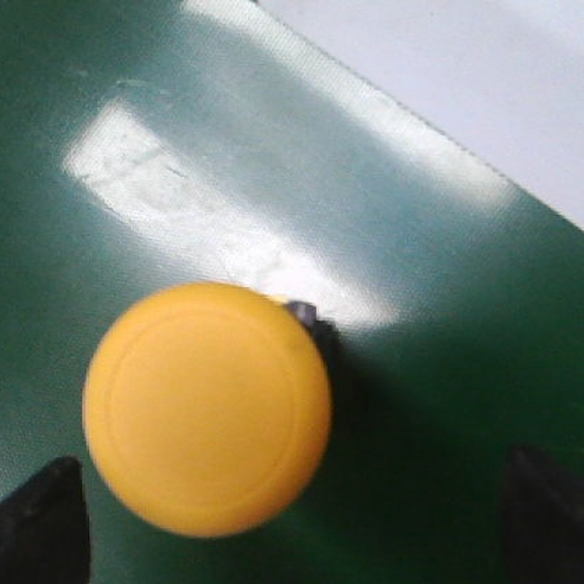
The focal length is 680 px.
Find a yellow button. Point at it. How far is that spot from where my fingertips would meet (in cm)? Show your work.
Where the fingertips would meet: pixel (307, 506), depth ≈ 11.7 cm
Yellow button: pixel (208, 407), depth ≈ 10.5 cm
Forward = object depth - fingertip depth = 10.5 - 11.7 = -1.2 cm
Right of the fingertips ≈ -1.5 cm
Down from the fingertips ≈ -1.8 cm
Straight-line distance = √(forward² + right² + down²) = √((-1.2)² + (-1.5)² + (-1.8)²) = 2.6 cm
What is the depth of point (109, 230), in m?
0.18
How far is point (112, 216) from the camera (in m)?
0.18
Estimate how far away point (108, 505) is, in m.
0.18
